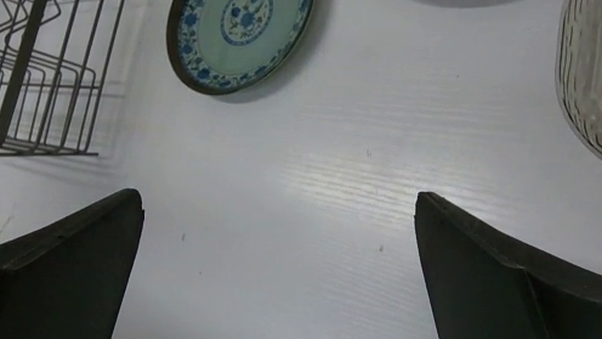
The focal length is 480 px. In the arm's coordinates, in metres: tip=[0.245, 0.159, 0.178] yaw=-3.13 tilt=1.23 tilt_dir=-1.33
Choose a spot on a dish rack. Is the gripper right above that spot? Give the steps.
Dish rack: pixel (26, 49)
Spot straight below the gripper: (436, 239)
Gap right in the image: about -0.265 m
Gap up in the image: about 0.146 m
Image right, in the arm's axes = (cos(yaw), sin(yaw)) = (cos(-3.13), sin(-3.13)) = (-1.000, -0.012)
Image up, in the arm's axes = (-sin(yaw), cos(yaw)) = (0.012, -1.000)
Move = gap right * image right + gap up * image up = -0.265 * (-1.000, -0.012) + 0.146 * (0.012, -1.000) = (0.267, -0.143) m
Target = tip + move = (0.245, 0.159) + (0.267, -0.143) = (0.512, 0.016) m
Distance to move = sqrt(0.267^2 + (-0.143)^2) = 0.303 m
Lined up (within 0.02 m)? 0.303 >= 0.02, so no
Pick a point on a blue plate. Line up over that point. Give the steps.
Blue plate: pixel (242, 4)
Spot straight below the gripper: (436, 239)
Gap right in the image: about -0.144 m
Gap up in the image: about 0.200 m
Image right, in the arm's axes = (cos(yaw), sin(yaw)) = (cos(-3.13), sin(-3.13)) = (-1.000, -0.012)
Image up, in the arm's axes = (-sin(yaw), cos(yaw)) = (0.012, -1.000)
Move = gap right * image right + gap up * image up = -0.144 * (-1.000, -0.012) + 0.200 * (0.012, -1.000) = (0.146, -0.198) m
Target = tip + move = (0.245, 0.159) + (0.146, -0.198) = (0.391, -0.039) m
Distance to move = sqrt(0.146^2 + (-0.198)^2) = 0.246 m
Lined up to begin with (within 0.02 m)? 0.246 >= 0.02, so no
